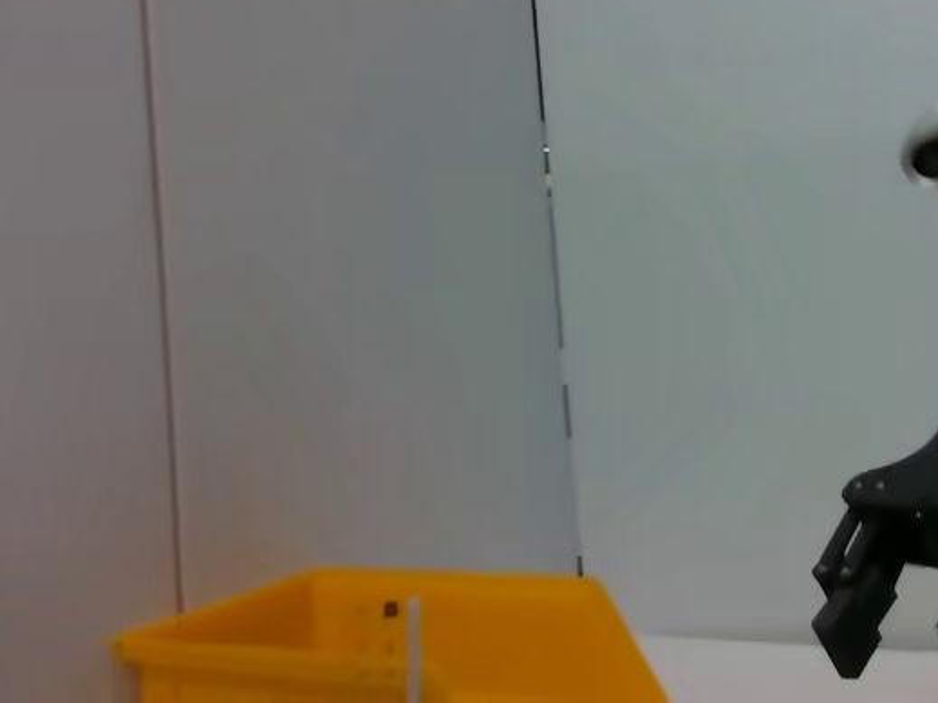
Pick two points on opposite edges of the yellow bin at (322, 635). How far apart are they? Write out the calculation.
True size ≈ 23.3 cm
Opposite edges: (125, 636), (629, 636)
Size in the image = 629 - 125 = 504 px
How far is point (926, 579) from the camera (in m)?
0.79
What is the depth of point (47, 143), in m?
0.50
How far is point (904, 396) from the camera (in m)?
0.80
